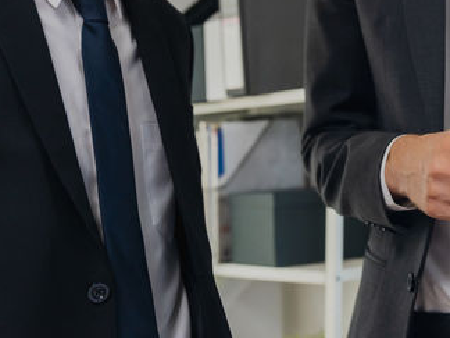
From the point at (84, 128), how far is the white shirt cuff at (388, 189) (inches)?
Around 11.0 in, point to point.
What's the depth to the white shirt cuff at (388, 189) (inches)?
Approximately 42.8 in.
So how far is the point at (334, 57) from the point at (386, 66) (inches)?
Approximately 3.0 in.
